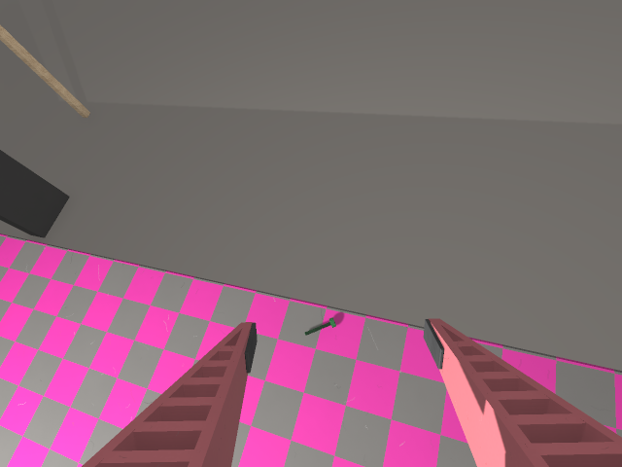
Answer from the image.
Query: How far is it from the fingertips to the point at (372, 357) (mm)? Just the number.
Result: 232
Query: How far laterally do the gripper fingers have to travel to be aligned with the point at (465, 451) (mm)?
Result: right: 115
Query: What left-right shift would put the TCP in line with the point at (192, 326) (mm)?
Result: left: 142
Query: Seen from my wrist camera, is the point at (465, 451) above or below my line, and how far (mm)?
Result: down: 188
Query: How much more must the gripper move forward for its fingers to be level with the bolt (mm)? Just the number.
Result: 199
